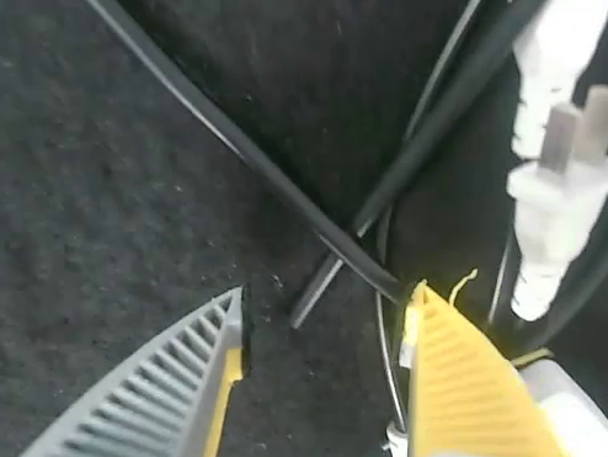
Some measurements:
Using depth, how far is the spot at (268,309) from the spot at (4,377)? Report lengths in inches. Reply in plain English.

Straight line: 2.7 inches.

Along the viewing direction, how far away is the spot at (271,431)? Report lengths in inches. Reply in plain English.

That's 5.8 inches.

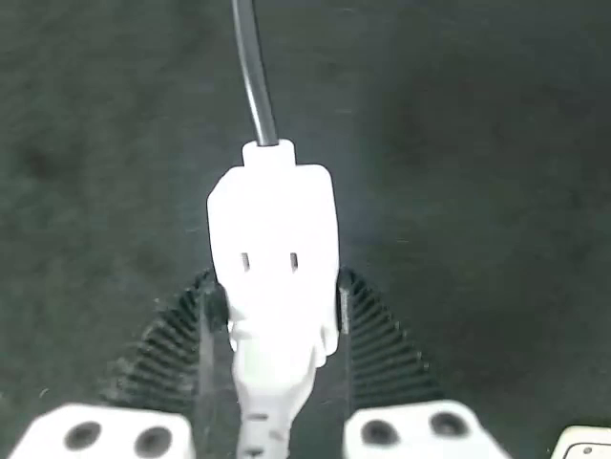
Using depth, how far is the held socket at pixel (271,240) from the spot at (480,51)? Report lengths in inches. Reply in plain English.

Straight line: 5.1 inches.

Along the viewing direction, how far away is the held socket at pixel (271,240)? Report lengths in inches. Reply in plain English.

That's 4.6 inches.

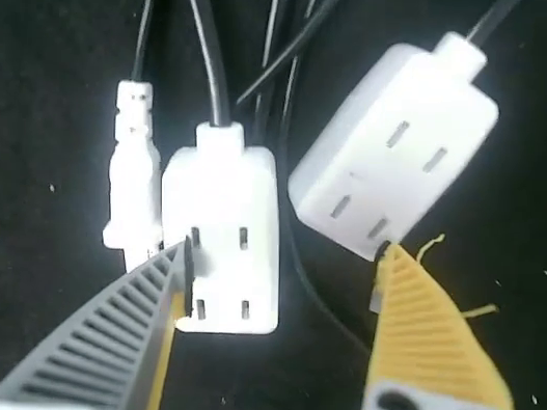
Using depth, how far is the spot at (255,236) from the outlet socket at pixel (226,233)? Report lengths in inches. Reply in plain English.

Straight line: 0.3 inches.

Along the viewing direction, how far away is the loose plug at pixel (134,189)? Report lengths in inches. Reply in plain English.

That's 4.7 inches.

